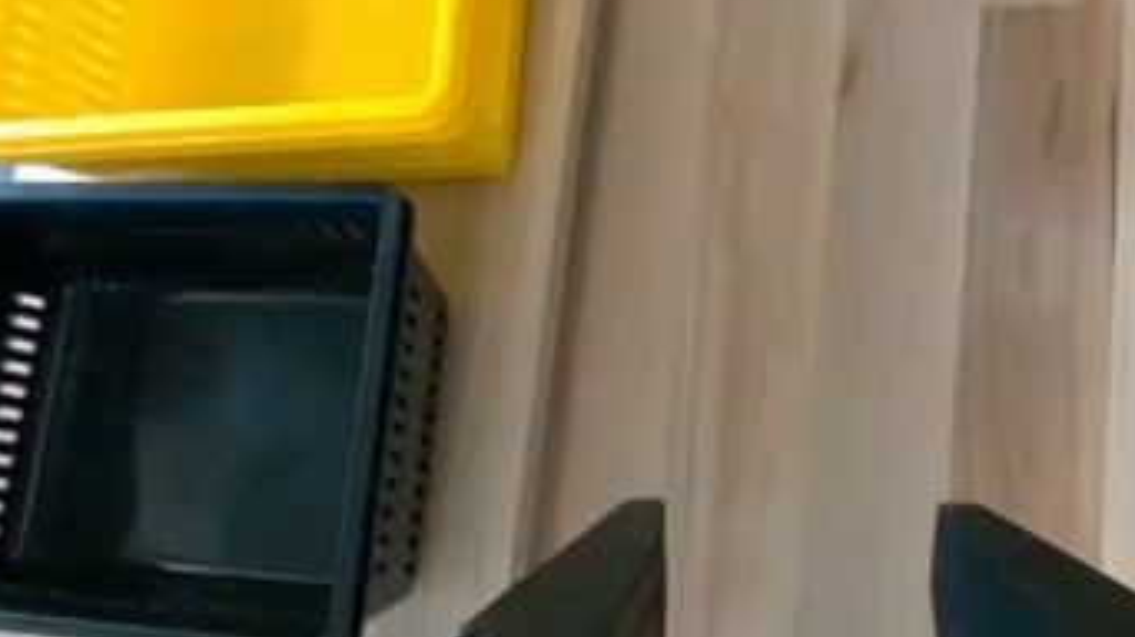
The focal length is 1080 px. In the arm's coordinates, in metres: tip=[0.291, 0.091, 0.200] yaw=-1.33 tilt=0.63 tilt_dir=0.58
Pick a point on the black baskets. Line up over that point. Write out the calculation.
Black baskets: at (117, 419)
Where the gripper would land: (932, 602)
Error right in the picture ≈ -0.242 m
Error up in the picture ≈ 0.055 m
Picture right, in the arm's axes = (cos(yaw), sin(yaw)) = (cos(-1.33), sin(-1.33)) = (0.238, -0.971)
Picture up, in the arm's axes = (-sin(yaw), cos(yaw)) = (0.971, 0.238)
Move = error right · picture right + error up · picture up = -0.242 · (0.238, -0.971) + 0.055 · (0.971, 0.238) = (-0.004, 0.248) m
New position = tip + move = (0.291, 0.091) + (-0.004, 0.248) = (0.287, 0.339) m
Length of the move = √((-0.004)² + 0.248²) = 0.248 m
Lined up before moving (within 0.02 m)? 0.248 ≥ 0.02, so no
